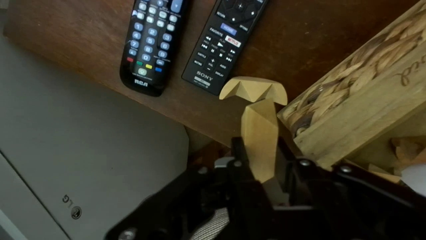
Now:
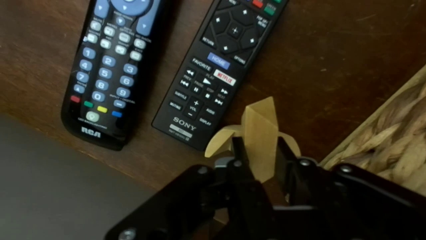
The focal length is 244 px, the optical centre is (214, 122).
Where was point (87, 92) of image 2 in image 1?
[138, 54]
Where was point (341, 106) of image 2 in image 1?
[319, 60]
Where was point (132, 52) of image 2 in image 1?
[168, 25]
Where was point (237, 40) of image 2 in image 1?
[242, 13]
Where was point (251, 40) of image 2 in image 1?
[252, 13]
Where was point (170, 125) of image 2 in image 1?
[194, 77]
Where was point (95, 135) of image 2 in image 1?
[144, 84]
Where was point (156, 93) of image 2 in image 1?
[183, 54]
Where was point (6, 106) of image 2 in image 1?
[77, 66]
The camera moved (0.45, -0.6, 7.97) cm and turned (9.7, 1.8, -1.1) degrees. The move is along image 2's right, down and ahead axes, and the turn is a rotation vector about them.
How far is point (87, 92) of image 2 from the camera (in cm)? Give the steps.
In image 1: (138, 54)
Lens distortion: small
With the camera's turn undone = (138, 54) rotated by (-9.7, -1.8, 1.1) degrees = (133, 95)
Disparity in x = 133 - 87 = 46 px
Pixels from centre = 133 - 214 = -81 px
Depth = (focal length * move right - pixels from centre * move ahead) / disparity = (244 * 0.45 - (-81) * 7.97) / 46 = (109.8 - (-645.57)) / 46 = 755.37 / 46 = 16.4 cm
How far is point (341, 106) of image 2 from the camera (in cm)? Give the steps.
In image 1: (319, 60)
Lens distortion: small
With the camera's turn undone = (319, 60) rotated by (-9.7, -1.8, 1.1) degrees = (308, 105)
Disparity in x = 308 - 341 = -33 px
Pixels from centre = 308 - 214 = 94 px
Depth = (focal length * move right - pixels from centre * move ahead) / disparity = (244 * 0.45 - 94 * 7.97) / (-33) = (109.8 - 749.18) / (-33) = -639.38 / (-33) = 19.4 cm
